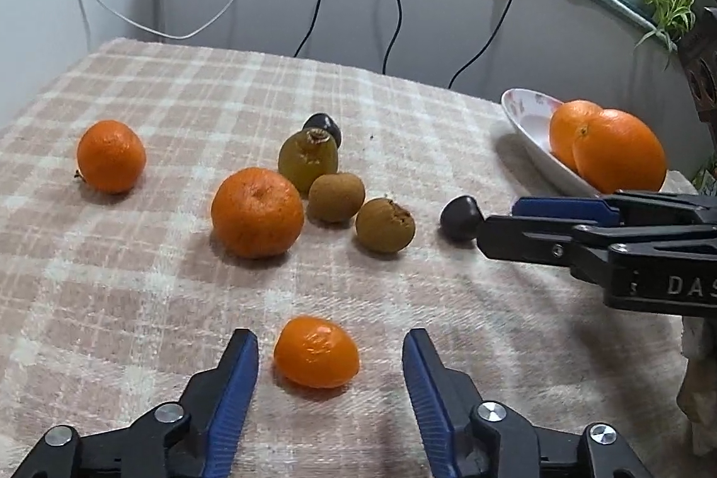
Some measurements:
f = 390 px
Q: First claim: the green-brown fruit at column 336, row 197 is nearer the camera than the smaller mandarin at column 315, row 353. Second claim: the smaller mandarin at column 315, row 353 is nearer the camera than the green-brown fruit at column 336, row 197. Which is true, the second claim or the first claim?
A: the second claim
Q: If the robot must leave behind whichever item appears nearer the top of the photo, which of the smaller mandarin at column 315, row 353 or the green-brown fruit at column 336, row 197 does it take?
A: the smaller mandarin
